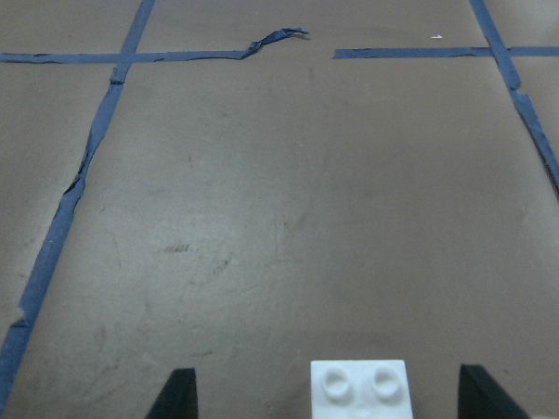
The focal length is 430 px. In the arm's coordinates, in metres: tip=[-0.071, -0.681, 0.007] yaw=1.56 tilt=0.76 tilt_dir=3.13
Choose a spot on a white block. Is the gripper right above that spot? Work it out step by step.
White block: pixel (360, 396)
Going straight down, the gripper lands at: (325, 377)
Gap right in the image ≈ 0.010 m
Gap up in the image ≈ -0.011 m
Image right, in the arm's axes = (cos(yaw), sin(yaw)) = (cos(1.56), sin(1.56)) = (0.011, 1.000)
Image up, in the arm's axes = (-sin(yaw), cos(yaw)) = (-1.000, 0.011)
Move = gap right × image right + gap up × image up = 0.010 × (0.011, 1.000) + (-0.011) × (-1.000, 0.011) = (0.011, 0.010) m
Goal = tip + move = (-0.071, -0.681) + (0.011, 0.010) = (-0.060, -0.671) m
Length of the move = √(0.011² + 0.010²) = 0.015 m
Lined up (within 0.02 m)? 0.015 < 0.02, so yes
